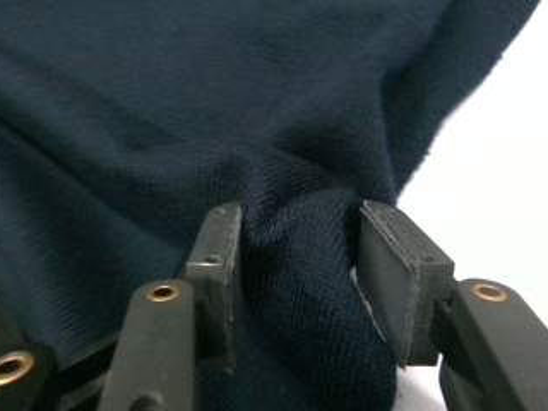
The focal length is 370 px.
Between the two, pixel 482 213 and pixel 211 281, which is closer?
pixel 211 281

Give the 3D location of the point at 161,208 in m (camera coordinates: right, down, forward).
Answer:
(-0.042, 0.001, 0.140)

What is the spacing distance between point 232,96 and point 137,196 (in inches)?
2.61

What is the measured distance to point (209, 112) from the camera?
0.17 meters

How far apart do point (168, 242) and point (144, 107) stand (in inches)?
3.04

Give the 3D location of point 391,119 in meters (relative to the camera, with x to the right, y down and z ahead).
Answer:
(0.052, -0.039, 0.166)

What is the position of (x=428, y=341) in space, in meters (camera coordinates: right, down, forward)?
(0.032, 0.028, 0.077)

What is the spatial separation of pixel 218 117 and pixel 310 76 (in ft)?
0.16

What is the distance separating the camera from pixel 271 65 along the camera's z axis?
181 mm

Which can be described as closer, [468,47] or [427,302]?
[427,302]

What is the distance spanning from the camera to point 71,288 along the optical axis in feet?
0.40

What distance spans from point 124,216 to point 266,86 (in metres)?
0.09

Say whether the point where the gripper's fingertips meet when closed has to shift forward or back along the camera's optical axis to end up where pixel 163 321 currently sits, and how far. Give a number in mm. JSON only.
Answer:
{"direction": "back", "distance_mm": 51}

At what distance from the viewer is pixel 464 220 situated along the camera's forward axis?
0.15 meters

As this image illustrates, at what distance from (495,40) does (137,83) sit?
0.565 ft

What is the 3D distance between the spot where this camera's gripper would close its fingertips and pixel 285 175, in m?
0.02

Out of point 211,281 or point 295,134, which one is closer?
point 211,281

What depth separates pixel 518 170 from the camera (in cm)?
15.3

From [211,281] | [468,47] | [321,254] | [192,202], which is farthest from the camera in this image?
[468,47]

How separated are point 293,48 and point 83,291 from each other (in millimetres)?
142

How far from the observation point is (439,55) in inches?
6.69

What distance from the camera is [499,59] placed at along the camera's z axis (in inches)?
6.71

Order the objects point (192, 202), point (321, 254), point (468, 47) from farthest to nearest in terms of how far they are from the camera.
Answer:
point (468, 47)
point (192, 202)
point (321, 254)

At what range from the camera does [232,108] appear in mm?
175

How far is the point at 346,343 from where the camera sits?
8.5 cm

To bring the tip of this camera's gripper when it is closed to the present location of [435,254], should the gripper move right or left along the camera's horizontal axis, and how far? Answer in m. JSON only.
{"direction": "right", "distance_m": 0.025}

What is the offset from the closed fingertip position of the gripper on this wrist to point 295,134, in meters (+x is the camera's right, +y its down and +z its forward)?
(0.001, -0.035, 0.039)
